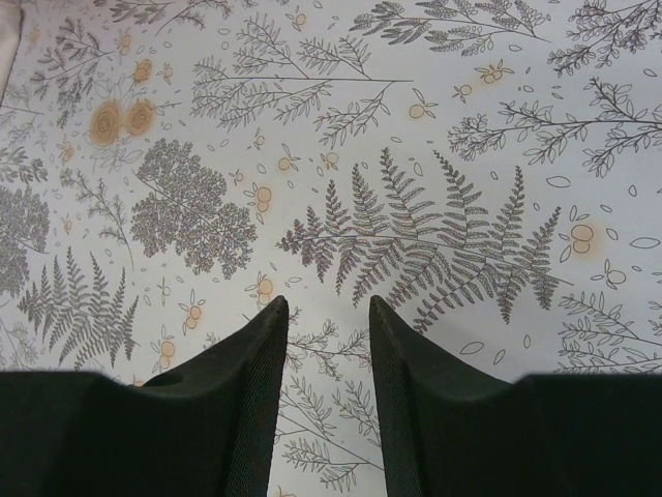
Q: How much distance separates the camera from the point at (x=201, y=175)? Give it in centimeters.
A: 29.0 cm
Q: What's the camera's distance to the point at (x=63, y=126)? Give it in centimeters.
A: 36.4 cm
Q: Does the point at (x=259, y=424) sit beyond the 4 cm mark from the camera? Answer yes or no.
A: yes
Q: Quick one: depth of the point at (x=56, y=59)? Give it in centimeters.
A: 37.7 cm
